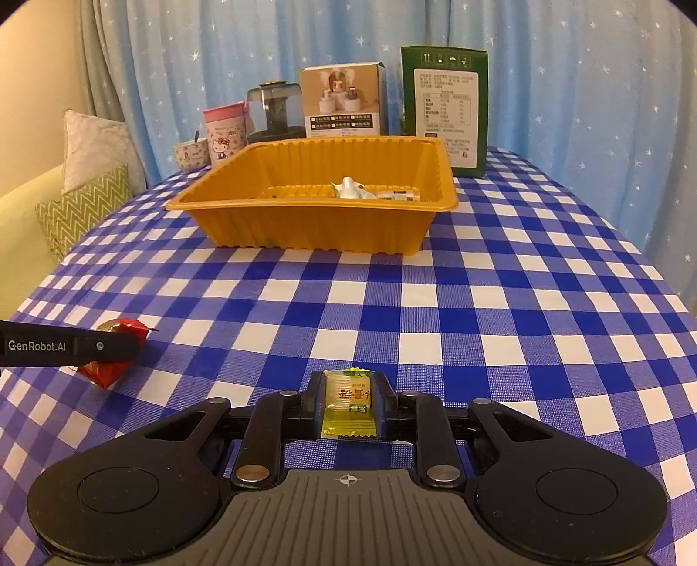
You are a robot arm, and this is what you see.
I want to know how far the point at 508,194 is from the camera.
a) 0.086 meters
b) 0.184 meters
c) 0.393 meters
d) 0.040 meters
=> c)
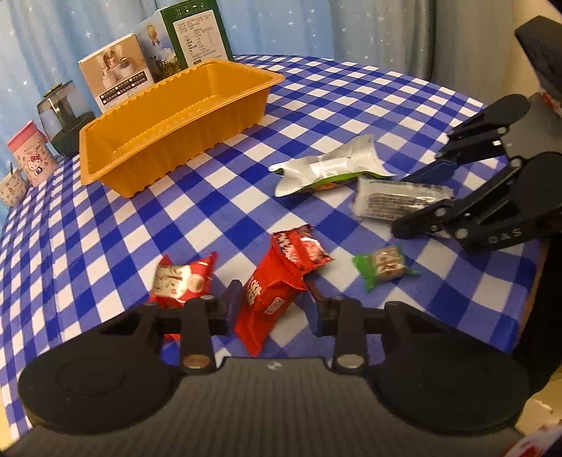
I want to know how far the point at 101,117 is from the camera.
a) 0.340 meters
b) 0.236 meters
=> a)
